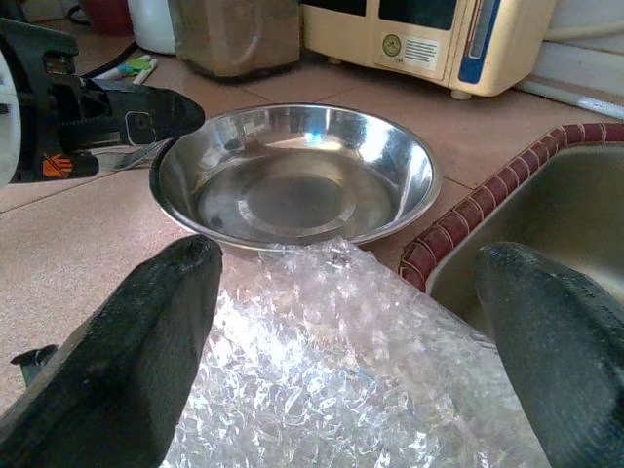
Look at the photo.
**Question:** How far does the camera sit from the spot at pixel (384, 327)? A rough figure will do. Tell me briefly.
**Answer:** Approximately 12 cm.

**Question:** In terms of distance to the camera, which is greater: the spot at pixel (231, 157) or the spot at pixel (380, 370)? Tell me briefly.
**Answer:** The spot at pixel (231, 157), by depth.

**Question:** camera to the spot at pixel (422, 331) distance pls
A rough figure will do. Tell me briefly.
**Answer:** Close to 12 cm.

**Question:** Which is at a greater distance from the camera, the spot at pixel (332, 264) or the spot at pixel (470, 140)? Tell me briefly.
**Answer:** That would be the spot at pixel (470, 140).

